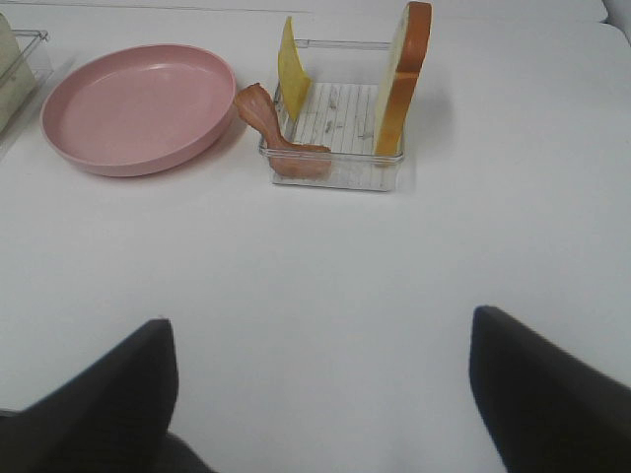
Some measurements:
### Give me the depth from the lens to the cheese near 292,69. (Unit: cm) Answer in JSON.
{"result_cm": 53.3}

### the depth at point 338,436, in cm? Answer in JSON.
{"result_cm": 33.1}

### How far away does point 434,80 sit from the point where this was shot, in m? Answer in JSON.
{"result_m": 0.580}

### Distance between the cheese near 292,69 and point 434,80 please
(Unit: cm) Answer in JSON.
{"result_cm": 17.1}

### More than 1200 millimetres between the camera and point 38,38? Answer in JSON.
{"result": false}

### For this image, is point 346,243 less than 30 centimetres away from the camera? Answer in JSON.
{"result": false}

